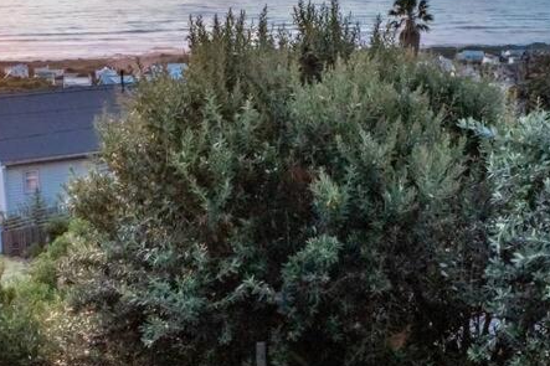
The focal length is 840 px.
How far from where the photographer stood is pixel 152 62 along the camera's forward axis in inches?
317

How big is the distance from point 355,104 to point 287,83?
0.65m

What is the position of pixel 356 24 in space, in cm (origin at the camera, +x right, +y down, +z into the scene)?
(92, -176, 946)

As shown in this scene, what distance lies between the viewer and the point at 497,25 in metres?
14.2

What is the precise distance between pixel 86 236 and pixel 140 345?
1392mm

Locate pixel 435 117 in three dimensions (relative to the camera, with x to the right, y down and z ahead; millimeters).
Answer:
(1621, -657, 8502)

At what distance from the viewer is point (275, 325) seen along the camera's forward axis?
702 centimetres

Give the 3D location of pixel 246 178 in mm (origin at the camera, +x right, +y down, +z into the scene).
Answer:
(-236, -35, 6994)

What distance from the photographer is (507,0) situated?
17.8m

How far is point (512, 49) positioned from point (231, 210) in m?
11.6

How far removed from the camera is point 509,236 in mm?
4804

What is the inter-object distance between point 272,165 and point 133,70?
1.94 m

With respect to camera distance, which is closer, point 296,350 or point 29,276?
point 296,350

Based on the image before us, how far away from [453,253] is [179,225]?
2307mm

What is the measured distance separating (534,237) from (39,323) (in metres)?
4.01

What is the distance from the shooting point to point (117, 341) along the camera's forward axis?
7625mm

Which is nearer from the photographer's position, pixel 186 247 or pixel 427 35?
pixel 186 247

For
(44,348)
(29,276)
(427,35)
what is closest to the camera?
(44,348)

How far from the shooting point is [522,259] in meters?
4.68

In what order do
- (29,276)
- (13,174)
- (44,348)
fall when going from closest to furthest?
(44,348), (29,276), (13,174)

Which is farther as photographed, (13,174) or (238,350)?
(13,174)

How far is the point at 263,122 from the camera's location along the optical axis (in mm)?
7135

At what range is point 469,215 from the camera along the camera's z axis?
255 inches
